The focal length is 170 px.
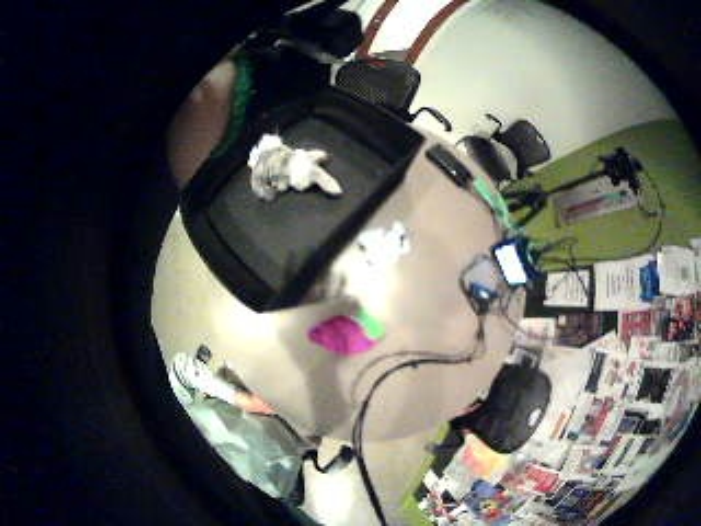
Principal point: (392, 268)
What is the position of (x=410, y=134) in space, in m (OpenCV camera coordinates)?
(0.037, -0.277, 0.279)

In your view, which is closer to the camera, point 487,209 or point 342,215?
point 342,215

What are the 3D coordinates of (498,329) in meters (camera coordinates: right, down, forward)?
(0.317, 0.183, 0.424)

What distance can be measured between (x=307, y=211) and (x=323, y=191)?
0.192 ft

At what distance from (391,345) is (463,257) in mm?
280

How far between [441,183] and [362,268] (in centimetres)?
33.3

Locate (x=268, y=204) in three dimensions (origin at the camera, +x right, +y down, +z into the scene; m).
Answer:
(-0.268, -0.138, 0.288)

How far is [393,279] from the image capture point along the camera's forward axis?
13.66 inches

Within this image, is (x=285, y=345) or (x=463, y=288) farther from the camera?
(x=463, y=288)

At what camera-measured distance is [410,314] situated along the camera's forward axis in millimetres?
347

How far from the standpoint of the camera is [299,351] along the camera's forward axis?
26.8cm

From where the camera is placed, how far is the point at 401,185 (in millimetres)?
390

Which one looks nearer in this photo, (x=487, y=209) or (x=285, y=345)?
(x=285, y=345)

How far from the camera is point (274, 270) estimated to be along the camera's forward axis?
0.910ft

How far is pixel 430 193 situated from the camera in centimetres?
41.2

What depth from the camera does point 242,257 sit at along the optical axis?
0.256 metres

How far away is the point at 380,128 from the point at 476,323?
537mm

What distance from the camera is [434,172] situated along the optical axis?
0.432 m

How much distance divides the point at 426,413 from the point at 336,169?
2.085ft

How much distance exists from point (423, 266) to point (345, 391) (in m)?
0.318

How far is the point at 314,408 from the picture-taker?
0.250m
